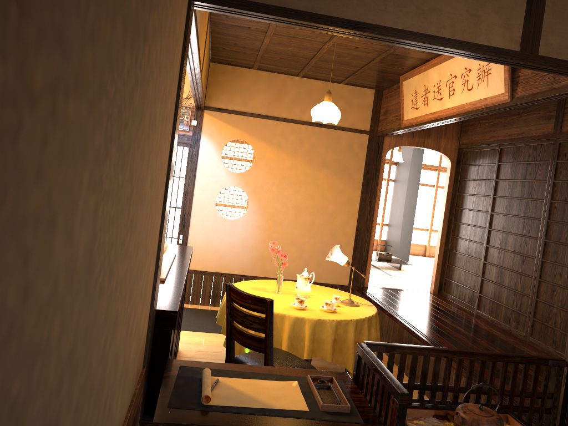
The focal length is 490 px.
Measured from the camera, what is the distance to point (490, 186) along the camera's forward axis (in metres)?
5.89

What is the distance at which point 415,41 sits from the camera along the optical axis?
242 centimetres

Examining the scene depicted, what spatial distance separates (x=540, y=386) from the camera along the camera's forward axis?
3.60 metres

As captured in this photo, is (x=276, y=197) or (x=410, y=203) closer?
(x=276, y=197)

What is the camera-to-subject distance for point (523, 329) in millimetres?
4908

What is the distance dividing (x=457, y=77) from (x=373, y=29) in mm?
2202

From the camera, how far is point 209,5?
2284 mm

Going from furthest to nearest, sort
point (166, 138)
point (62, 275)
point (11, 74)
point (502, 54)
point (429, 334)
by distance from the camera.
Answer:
point (429, 334) > point (502, 54) > point (166, 138) > point (62, 275) > point (11, 74)

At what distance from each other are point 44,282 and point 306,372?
6.33ft

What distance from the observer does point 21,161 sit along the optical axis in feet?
1.66

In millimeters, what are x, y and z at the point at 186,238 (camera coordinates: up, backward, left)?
(-500, -6142, 1216)

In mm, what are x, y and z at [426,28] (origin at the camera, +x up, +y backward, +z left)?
(844, -2437, -705)

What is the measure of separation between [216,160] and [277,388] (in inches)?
170

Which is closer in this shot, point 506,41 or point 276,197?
point 506,41

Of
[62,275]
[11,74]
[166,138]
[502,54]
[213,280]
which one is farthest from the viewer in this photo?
[213,280]

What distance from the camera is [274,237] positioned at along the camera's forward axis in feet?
20.7

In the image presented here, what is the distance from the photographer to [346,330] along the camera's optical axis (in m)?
3.77

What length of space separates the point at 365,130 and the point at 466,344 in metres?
3.02

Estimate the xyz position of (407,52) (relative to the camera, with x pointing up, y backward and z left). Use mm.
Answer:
(1383, -4664, -1171)

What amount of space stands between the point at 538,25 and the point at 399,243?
315 inches

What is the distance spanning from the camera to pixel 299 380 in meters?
2.25

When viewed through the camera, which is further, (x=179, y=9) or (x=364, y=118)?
(x=364, y=118)

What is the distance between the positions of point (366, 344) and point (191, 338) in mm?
2932
